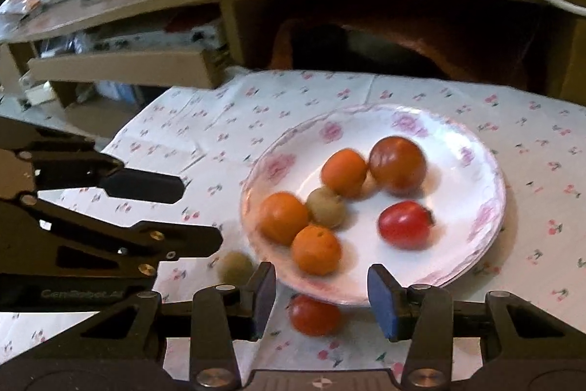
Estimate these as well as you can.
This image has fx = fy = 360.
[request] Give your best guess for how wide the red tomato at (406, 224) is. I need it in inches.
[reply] about 1.3 in
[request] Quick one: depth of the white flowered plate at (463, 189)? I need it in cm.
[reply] about 25.1 cm
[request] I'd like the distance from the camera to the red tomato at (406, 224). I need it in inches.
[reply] about 8.6 in
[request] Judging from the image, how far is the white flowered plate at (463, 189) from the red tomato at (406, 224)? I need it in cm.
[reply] about 6.3 cm
